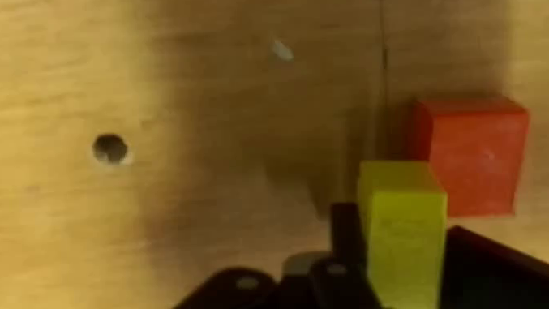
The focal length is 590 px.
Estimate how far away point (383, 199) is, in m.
0.141
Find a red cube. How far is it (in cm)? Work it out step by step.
Pixel: (479, 162)
Edges: (406, 148), (523, 162)
Apparent span = √((523 - 406)² + (162 - 148)²) = 118 px
Actual span ≈ 3.2 cm
Depth = focal length × actual span / apparent span = 590 × 3.2 / 118 = 16.0 cm
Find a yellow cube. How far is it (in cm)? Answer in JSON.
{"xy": [405, 248], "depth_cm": 14.3}
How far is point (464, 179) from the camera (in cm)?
16.5
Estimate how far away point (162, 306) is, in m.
0.193
